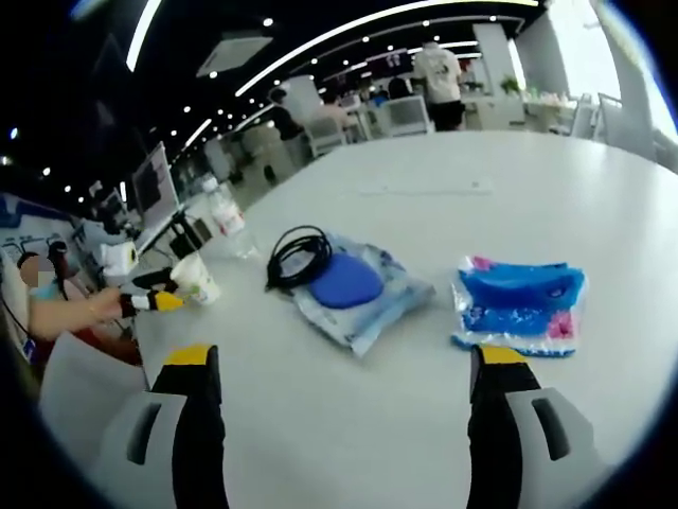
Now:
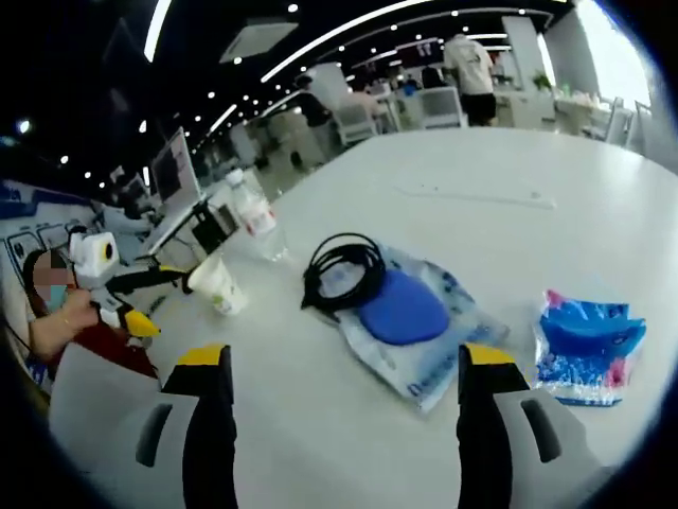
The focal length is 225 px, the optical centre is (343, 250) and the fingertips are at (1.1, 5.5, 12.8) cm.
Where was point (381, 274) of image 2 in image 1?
[329, 257]
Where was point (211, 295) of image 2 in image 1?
[190, 285]
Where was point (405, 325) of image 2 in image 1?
[346, 292]
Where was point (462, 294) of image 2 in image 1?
[395, 265]
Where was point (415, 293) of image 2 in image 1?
[357, 269]
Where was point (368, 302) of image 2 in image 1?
[317, 279]
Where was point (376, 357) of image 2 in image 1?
[321, 317]
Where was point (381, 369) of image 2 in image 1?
[325, 325]
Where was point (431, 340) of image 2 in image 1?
[367, 303]
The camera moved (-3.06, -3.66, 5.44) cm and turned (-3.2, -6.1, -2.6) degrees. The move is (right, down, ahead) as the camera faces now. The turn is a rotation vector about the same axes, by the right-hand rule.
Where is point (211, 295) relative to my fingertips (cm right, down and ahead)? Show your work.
Match in image 1: (190, 285)
Lens distortion: large, but it has little effect on this depth
Without the rotation = (190, 285) rotated by (3.2, 6.1, 2.6) degrees = (223, 264)
Disparity in y = 264 - 295 = -31 px
Pixels from centre = 264 - 250 = 14 px
Depth = (focal length · move down - pixels from centre · move ahead) / disparity = (225 · (-3.66) - 14 · 5.44) / (-31) = (-823.5 - 76.16) / (-31) = -899.66 / (-31) = 29.0 cm
Right of the camera ≈ -19.8 cm
Down from the camera ≈ 6.7 cm
From the fingertips = (right, down, depth) - fingertips = (-19.8, 6.7, 29.0) - (1.1, 5.5, 12.8) = (-20.9, 1.2, 16.2) cm
If I closed now, would that point be between the fingertips? no
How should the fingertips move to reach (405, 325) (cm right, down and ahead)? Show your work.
Match in image 1: (346, 292)
Lens distortion: too large to triangulate
Estimated depth ≈ 19.9 cm
Right of the camera ≈ 5.8 cm
Down from the camera ≈ 7.1 cm
From the fingertips = (right, down, depth) - fingertips = (5.8, 7.1, 19.9) - (1.1, 5.5, 12.8) = (4.7, 1.6, 7.1) cm
If I closed now, would that point be between the fingertips? no
